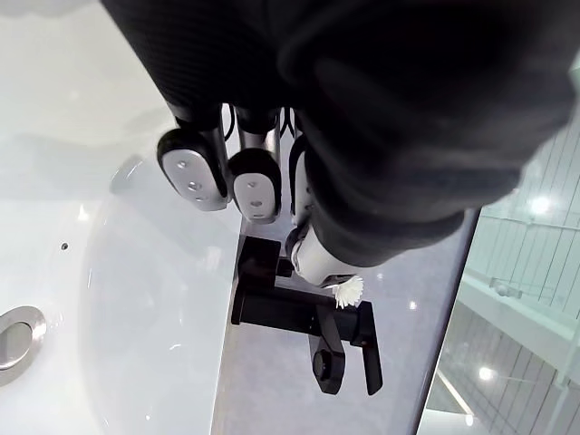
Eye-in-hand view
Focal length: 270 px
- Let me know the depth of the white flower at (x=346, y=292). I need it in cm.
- 28.1 cm.
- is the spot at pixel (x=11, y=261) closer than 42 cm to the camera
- Yep.
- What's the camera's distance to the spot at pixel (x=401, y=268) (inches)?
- 15.8 in.
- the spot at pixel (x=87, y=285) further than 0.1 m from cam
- Yep.
